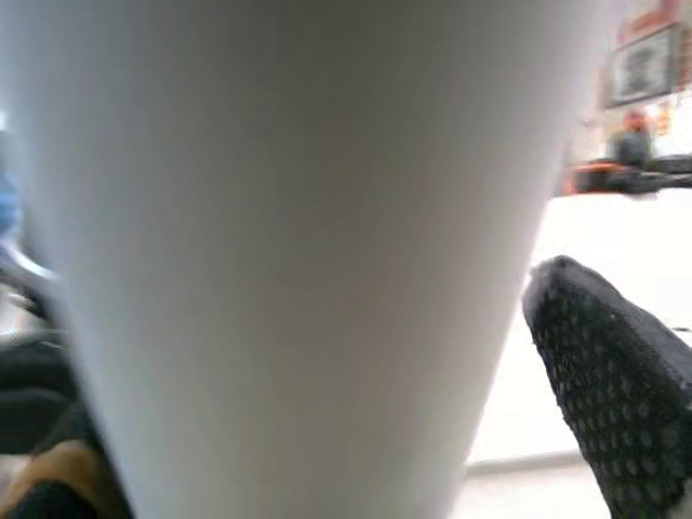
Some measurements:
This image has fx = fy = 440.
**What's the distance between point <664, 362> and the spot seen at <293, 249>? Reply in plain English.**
About 5.5 cm apart.

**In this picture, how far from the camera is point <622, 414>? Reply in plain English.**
6.6 cm from the camera.

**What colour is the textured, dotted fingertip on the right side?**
Black or dark grey

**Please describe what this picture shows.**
A blurry close-up of a large, smooth pale grey object fills the middle, with a dark dotted gripper finger at the right and a bright white surface and a framed picture behind it.

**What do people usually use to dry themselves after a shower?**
A towel

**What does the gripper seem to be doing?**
Reaching around or holding a pale object

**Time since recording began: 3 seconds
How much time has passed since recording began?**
3 seconds have passed since recording began.

